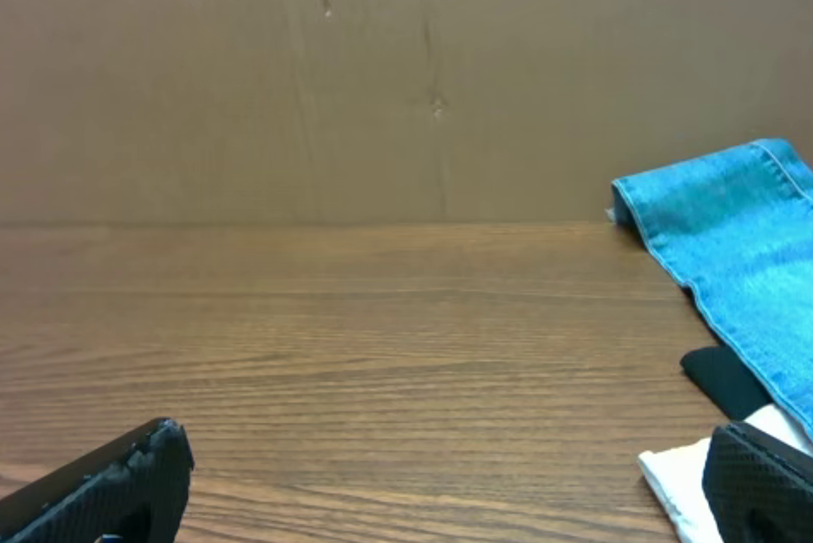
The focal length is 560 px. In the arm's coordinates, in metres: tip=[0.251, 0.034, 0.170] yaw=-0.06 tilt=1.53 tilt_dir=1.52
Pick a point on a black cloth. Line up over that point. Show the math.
Black cloth: at (712, 365)
Spot straight below the gripper: below the picture
Error right in the picture ≈ 0.164 m
Error up in the picture ≈ 0.228 m
Picture right, in the arm's axes = (cos(yaw), sin(yaw)) = (cos(-0.06), sin(-0.06)) = (0.998, -0.060)
Picture up, in the arm's axes = (-sin(yaw), cos(yaw)) = (0.060, 0.998)
Move = error right * picture right + error up * picture up = 0.164 * (0.998, -0.060) + 0.228 * (0.060, 0.998) = (0.177, 0.218) m
Target = tip + move = (0.251, 0.034) + (0.177, 0.218) = (0.428, 0.252) m
Distance to move = sqrt(0.177^2 + 0.218^2) = 0.281 m
Lined up to begin with (within 0.02 m)? 0.281 >= 0.02, so no
